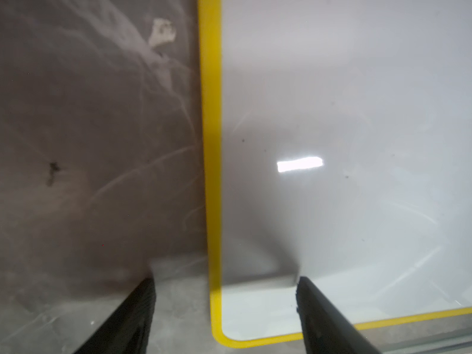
Prompt: What's the range from the camera to the whiteboard near x=361, y=98?
Response: approximately 6.6 centimetres

Prompt: Alignment to the whiteboard near x=361, y=98, two components please: lateral and vertical.
Response: 4.4 centimetres to the right and 7.9 centimetres up

